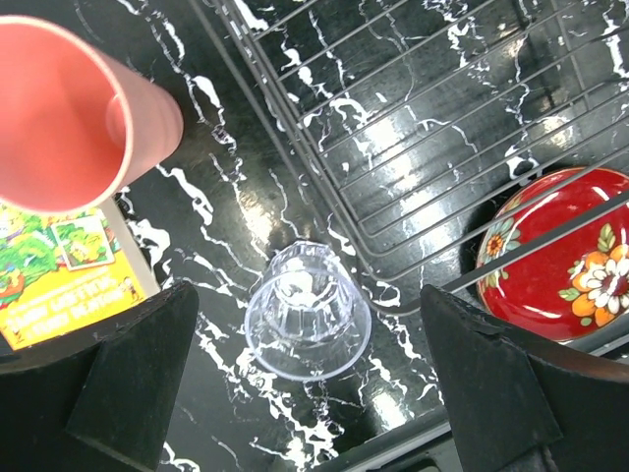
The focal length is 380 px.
> Tearing strips off a print of this image starting at its top, which of the orange-green booklet at x=63, y=286 or the pink plastic cup at x=69, y=108 is torn away first?
The pink plastic cup.
> In photo terms, if a rope tied to the pink plastic cup at x=69, y=108 is pulled leftwards, does the pink plastic cup at x=69, y=108 move toward the centre or away from the centre?
Away from the centre.
> If the image were displayed upside down on a monitor, which of the pink plastic cup at x=69, y=108 or the orange-green booklet at x=63, y=286 would a viewer see further down the screen?
The pink plastic cup.
